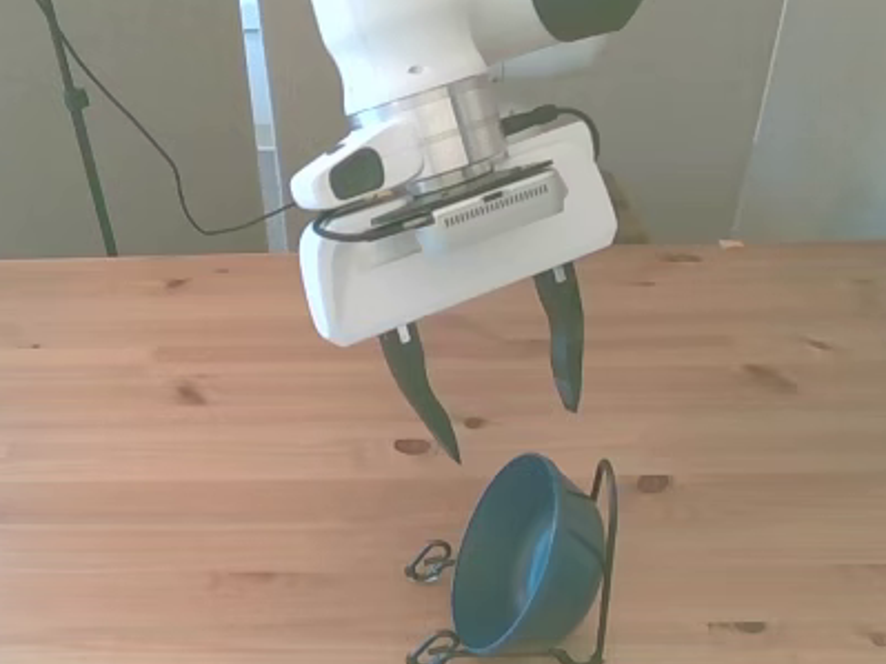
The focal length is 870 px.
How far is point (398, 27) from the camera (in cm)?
47.1
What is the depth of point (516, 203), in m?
0.53
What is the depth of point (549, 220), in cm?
53.4
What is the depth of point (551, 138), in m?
0.53
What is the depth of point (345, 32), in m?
0.48
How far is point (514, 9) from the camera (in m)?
0.52
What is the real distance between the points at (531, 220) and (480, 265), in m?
0.04
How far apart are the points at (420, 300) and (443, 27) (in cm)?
15.5
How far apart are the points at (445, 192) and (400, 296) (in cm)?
6.6
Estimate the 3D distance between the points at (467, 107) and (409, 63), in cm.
4.0
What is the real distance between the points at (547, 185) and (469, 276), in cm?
7.5
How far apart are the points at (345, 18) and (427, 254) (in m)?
0.14
